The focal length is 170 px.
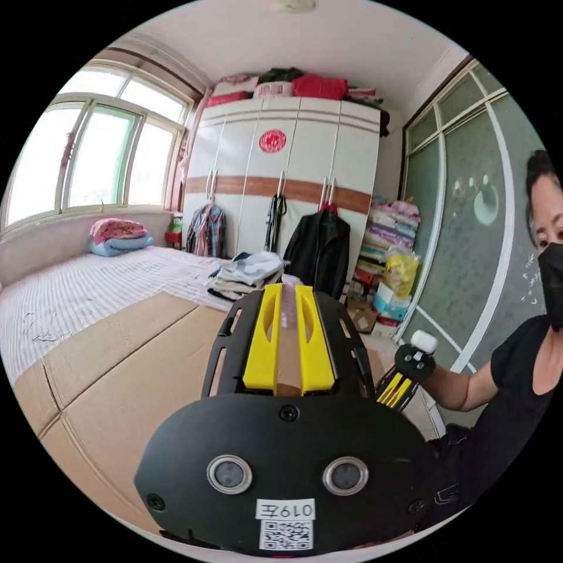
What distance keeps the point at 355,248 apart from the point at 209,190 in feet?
8.054

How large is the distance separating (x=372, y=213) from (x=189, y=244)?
2831 mm

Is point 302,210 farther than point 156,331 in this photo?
Yes

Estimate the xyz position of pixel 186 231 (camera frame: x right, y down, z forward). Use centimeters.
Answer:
(-177.2, -97.0, 261.7)

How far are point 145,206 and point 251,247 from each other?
7.156ft

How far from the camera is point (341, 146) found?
1.741 m

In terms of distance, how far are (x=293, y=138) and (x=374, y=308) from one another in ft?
9.087

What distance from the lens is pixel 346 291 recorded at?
94.41 inches

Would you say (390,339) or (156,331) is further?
(390,339)

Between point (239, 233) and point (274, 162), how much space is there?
1190 millimetres

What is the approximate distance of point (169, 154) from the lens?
88.86 inches

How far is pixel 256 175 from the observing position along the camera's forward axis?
2.107 meters

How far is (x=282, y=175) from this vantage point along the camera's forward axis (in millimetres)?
2034

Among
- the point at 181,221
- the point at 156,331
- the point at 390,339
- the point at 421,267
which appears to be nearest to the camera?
the point at 156,331

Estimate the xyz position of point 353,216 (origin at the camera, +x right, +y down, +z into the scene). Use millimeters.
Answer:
(958, -926, 2030)

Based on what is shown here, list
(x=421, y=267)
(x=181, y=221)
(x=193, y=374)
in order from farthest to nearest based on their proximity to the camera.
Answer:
(x=181, y=221), (x=421, y=267), (x=193, y=374)

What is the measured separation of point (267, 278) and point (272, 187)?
1.788 metres

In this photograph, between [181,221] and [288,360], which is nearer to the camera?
[288,360]

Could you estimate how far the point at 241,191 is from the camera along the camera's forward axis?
7.303 feet

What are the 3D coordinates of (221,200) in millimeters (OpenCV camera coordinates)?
(-990, -1333, 2332)

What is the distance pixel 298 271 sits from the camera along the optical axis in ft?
7.240

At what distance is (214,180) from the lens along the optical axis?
7.352 feet

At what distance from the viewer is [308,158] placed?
188.9 centimetres
